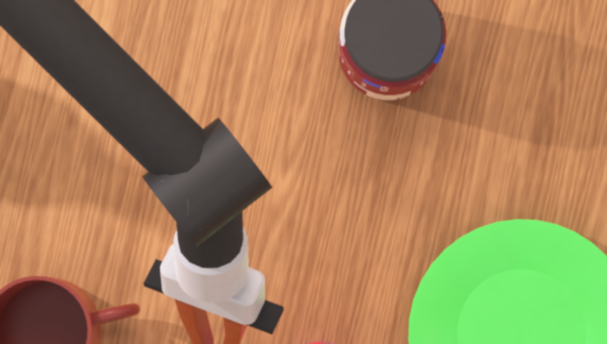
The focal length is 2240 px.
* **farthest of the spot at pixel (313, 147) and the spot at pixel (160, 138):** spot at pixel (313, 147)
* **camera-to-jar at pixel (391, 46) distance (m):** 1.68
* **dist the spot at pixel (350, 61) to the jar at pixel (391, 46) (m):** 0.04
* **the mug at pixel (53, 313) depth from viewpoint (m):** 1.80
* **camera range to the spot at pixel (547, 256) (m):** 1.79
